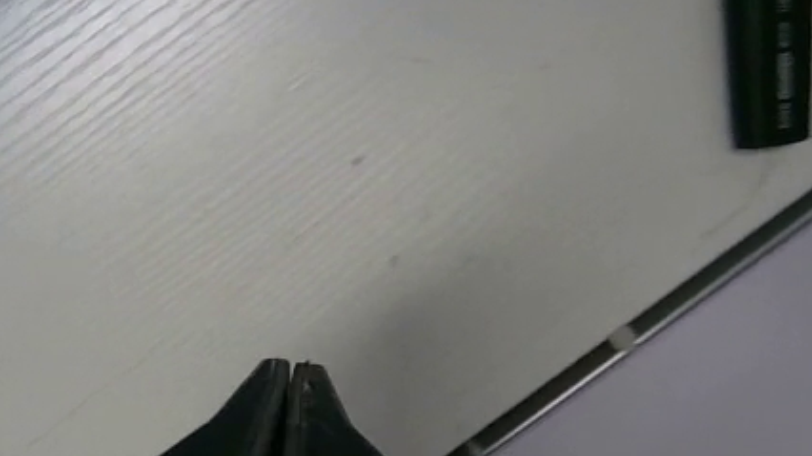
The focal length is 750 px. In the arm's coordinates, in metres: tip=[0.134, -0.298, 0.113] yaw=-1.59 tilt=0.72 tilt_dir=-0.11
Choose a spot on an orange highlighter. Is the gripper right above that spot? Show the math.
Orange highlighter: at (771, 0)
Where the gripper would land: (278, 292)
Gap right in the image ~ 0.149 m
Gap up in the image ~ 0.092 m
Image right, in the arm's axes = (cos(yaw), sin(yaw)) = (cos(-1.59), sin(-1.59)) = (-0.019, -1.000)
Image up, in the arm's axes = (-sin(yaw), cos(yaw)) = (1.000, -0.019)
Move = gap right * image right + gap up * image up = 0.149 * (-0.019, -1.000) + 0.092 * (1.000, -0.019) = (0.089, -0.151) m
New position = tip + move = (0.134, -0.298) + (0.089, -0.151) = (0.223, -0.449) m
Length of the move = sqrt(0.089**2 + (-0.151)**2) = 0.175 m
Lined up (within 0.02 m)? 0.175 >= 0.02, so no
